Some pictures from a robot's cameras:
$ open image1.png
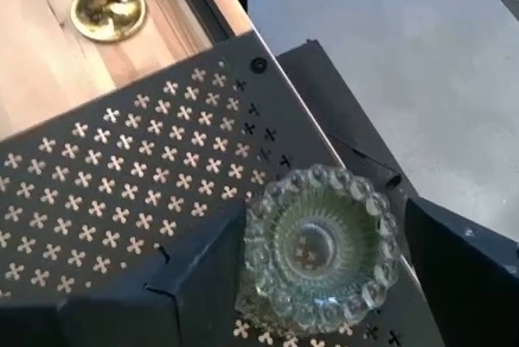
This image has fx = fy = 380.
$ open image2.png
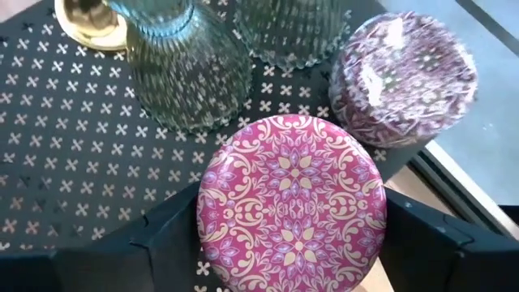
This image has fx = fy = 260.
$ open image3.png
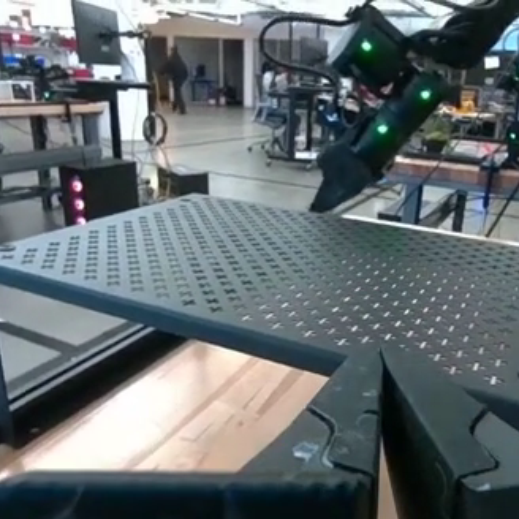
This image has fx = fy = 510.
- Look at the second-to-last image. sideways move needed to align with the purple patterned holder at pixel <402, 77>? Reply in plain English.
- Roughly 5.1 cm to the right.
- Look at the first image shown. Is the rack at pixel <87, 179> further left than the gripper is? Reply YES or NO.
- YES
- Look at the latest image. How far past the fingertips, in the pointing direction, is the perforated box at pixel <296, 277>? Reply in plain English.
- Close to 18.3 cm.
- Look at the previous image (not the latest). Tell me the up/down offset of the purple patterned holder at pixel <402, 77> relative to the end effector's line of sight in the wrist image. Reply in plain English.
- 4.4 cm up relative to the gripper axis.
